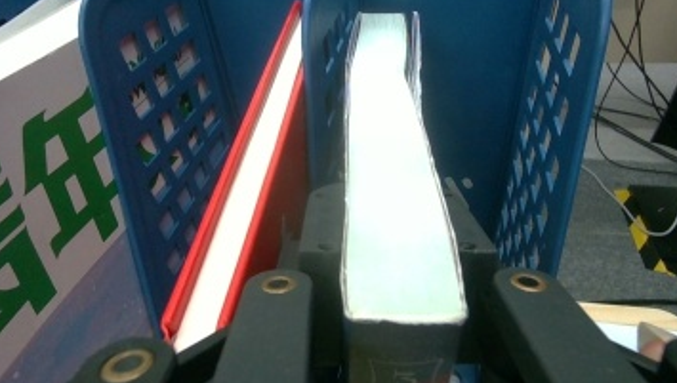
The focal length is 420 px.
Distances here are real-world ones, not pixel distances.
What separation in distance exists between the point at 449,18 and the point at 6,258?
19.7 centimetres

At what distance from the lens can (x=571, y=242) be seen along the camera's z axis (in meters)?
1.201

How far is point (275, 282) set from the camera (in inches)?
2.78

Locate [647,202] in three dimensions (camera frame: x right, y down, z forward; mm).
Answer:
(950, 35, 1253)

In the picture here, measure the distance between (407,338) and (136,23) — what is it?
0.544 feet

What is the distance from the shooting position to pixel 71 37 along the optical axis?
14.4cm

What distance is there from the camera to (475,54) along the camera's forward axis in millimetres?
203

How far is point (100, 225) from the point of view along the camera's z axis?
6.37 inches

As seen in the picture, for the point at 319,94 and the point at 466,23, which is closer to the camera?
the point at 319,94

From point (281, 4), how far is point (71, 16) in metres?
0.091

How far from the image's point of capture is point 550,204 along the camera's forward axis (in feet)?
0.480

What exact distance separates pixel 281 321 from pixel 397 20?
16.2 centimetres

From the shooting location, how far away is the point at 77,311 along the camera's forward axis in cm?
15.5

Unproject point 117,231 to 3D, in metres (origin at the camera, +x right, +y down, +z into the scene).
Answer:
(-0.091, 0.017, 0.171)

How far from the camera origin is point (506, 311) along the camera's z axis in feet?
0.215

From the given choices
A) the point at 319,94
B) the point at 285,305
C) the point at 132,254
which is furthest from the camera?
the point at 132,254

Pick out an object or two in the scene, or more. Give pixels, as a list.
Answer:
- book (397, 168)

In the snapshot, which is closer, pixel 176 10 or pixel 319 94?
pixel 319 94
